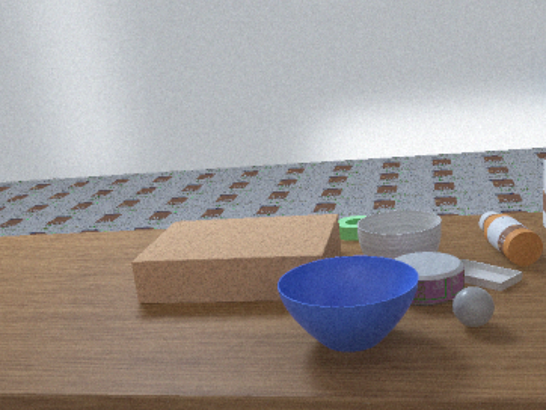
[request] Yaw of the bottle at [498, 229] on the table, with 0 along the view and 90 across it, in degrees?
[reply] 3
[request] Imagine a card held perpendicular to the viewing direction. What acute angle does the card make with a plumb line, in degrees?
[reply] 15
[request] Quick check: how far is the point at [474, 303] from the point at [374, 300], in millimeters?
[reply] 103
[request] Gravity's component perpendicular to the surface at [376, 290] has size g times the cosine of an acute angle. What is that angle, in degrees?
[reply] 57
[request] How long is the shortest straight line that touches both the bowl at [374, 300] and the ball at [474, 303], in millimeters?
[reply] 45
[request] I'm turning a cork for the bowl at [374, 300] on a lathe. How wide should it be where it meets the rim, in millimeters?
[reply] 134
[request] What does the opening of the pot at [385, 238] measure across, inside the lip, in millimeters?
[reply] 101
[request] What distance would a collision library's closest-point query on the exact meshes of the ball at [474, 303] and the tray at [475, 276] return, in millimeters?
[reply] 74
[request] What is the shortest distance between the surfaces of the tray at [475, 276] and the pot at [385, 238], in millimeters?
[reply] 31
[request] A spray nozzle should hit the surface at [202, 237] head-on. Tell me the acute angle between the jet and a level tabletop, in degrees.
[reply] 90
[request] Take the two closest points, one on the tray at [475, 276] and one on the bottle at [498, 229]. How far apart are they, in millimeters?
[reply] 25
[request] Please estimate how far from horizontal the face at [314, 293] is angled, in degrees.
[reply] 59
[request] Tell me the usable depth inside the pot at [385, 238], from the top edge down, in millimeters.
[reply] 46
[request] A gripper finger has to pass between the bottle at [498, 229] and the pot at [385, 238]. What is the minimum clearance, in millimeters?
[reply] 61
